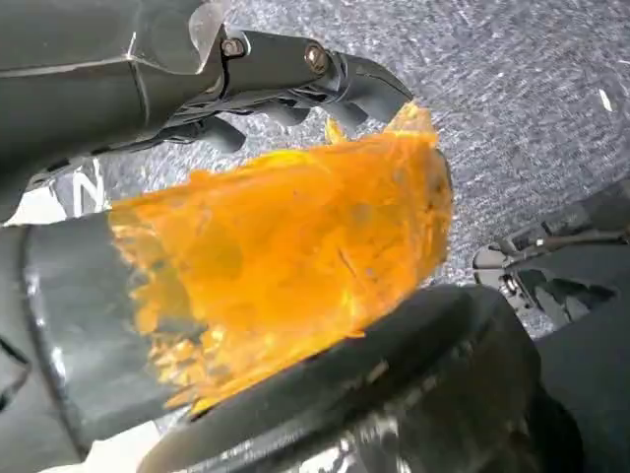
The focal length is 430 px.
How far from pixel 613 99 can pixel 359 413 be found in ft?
1.948

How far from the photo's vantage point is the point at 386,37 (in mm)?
662

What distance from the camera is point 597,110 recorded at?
530 millimetres

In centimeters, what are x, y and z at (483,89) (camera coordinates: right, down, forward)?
(22.7, -19.9, 59.5)

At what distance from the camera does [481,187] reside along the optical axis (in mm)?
612

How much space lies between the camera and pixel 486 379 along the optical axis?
77 millimetres

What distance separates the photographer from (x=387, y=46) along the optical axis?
66.3 centimetres

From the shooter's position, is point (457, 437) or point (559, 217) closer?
point (457, 437)

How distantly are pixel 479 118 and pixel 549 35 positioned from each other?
4.75 inches

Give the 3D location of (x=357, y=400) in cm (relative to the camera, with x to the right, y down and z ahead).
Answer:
(0.7, 2.6, 6.9)

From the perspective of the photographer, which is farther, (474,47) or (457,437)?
(474,47)

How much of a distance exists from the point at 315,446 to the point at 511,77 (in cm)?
61.9

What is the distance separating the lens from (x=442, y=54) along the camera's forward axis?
0.620m

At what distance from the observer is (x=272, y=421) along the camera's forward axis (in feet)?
0.230

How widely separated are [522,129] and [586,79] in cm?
8.5

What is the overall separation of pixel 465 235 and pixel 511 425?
23.06 inches

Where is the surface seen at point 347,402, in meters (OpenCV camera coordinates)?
(0.005, 0.027, 0.069)

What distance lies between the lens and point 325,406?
0.227 feet

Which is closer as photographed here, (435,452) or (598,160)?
(435,452)

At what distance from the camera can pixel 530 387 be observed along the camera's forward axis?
8.3cm
